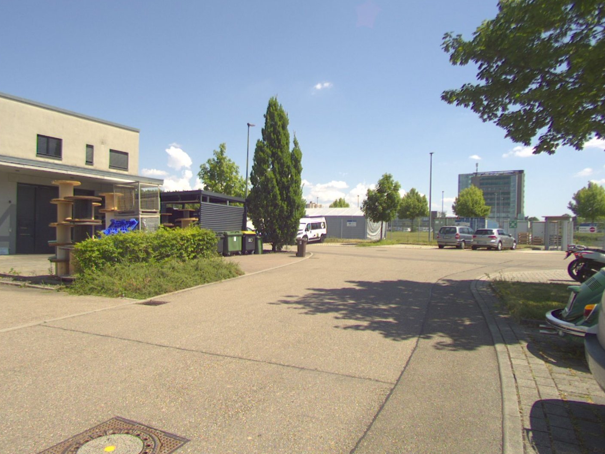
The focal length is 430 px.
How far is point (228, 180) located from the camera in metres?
31.8

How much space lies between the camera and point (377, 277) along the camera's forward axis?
13862 millimetres

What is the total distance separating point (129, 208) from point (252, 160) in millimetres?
14520

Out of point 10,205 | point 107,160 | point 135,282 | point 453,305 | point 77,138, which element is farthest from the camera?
point 107,160

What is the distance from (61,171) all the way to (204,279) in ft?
54.5

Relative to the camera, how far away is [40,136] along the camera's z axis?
24753 mm

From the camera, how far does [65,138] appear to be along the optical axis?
26149mm

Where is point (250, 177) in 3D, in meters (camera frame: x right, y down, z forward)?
(-3.27, -2.99, 26.46)

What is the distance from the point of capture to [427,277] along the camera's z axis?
1364 cm

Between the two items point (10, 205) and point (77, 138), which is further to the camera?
point (77, 138)

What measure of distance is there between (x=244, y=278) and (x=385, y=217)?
25.9 m

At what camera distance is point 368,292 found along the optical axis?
33.9 feet

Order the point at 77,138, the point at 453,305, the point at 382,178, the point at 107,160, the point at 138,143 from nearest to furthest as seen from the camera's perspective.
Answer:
the point at 453,305, the point at 77,138, the point at 107,160, the point at 138,143, the point at 382,178

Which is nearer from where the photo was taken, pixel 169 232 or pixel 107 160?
pixel 169 232

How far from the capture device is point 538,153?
36.5ft

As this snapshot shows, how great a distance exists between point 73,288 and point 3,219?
58.5ft

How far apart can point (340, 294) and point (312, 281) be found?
2.62 meters

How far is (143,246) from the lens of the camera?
1133 cm

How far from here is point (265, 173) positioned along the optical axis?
2540 cm

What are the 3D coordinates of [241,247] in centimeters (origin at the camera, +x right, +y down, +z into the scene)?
(-342, 111, 2369)

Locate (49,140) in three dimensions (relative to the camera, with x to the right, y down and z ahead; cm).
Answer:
(-1592, -534, 2542)

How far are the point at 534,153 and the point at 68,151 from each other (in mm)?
25966

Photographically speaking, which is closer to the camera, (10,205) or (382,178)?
(10,205)
